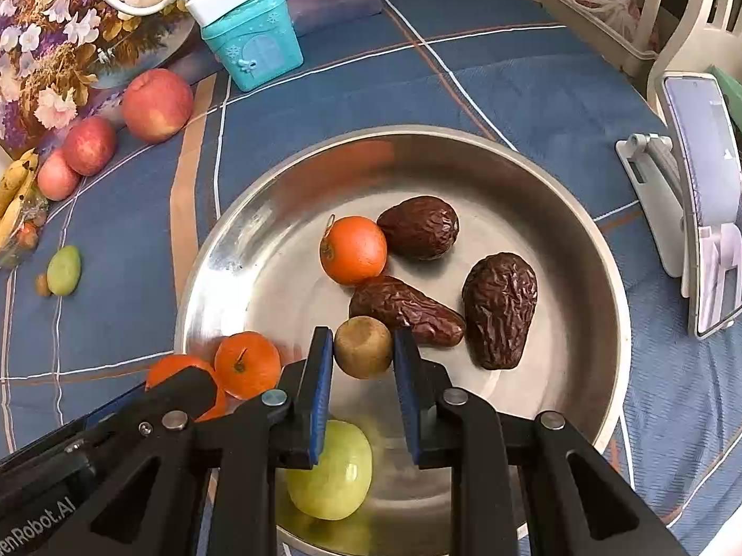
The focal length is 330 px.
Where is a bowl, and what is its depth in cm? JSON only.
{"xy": [561, 197], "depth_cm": 14.2}
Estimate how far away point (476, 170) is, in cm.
17.2
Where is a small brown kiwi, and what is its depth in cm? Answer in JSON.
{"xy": [363, 347], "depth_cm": 11.3}
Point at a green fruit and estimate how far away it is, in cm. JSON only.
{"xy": [331, 471], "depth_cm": 11.5}
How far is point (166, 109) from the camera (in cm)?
24.7
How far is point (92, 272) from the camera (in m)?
0.23
